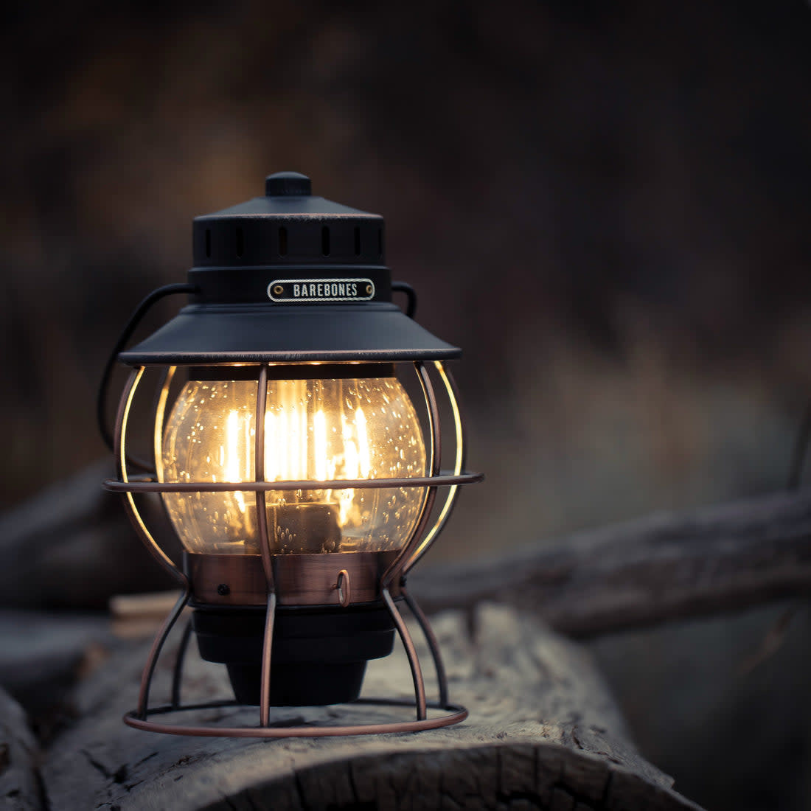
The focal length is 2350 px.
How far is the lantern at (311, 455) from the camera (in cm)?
97.7
